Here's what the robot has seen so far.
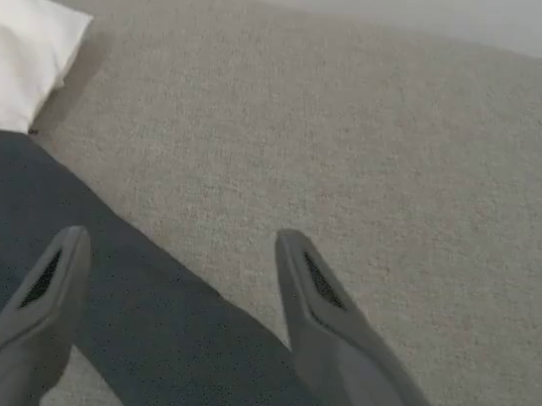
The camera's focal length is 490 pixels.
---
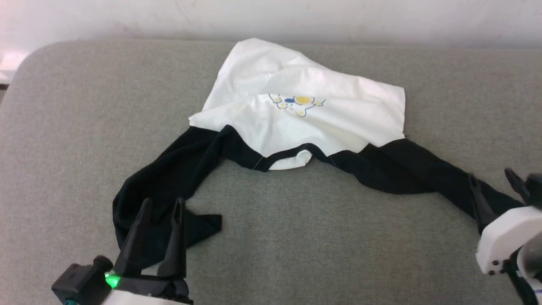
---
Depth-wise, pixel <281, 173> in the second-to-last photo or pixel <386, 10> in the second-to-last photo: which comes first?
pixel <281, 173> in the second-to-last photo
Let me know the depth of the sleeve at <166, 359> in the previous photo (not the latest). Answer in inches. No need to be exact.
roughly 7 inches
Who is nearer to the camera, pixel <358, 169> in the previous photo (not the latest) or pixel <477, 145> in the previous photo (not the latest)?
pixel <358, 169> in the previous photo (not the latest)
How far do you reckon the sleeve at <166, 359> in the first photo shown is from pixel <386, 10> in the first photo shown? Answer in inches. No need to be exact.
roughly 16 inches
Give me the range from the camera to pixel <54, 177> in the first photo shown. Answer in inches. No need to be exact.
roughly 7 inches
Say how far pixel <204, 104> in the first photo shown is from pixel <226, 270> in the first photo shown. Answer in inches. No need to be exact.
roughly 4 inches
